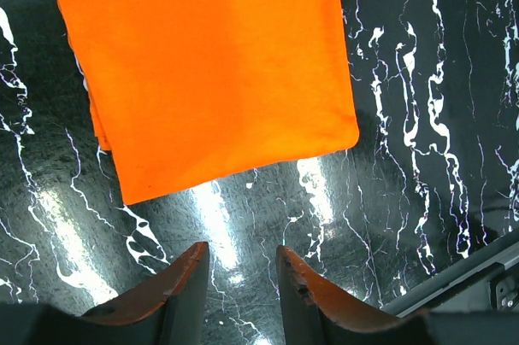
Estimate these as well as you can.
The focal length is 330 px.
Please say distance from gripper finger tip until the orange cloth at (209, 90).
About 14.3 cm straight-line.
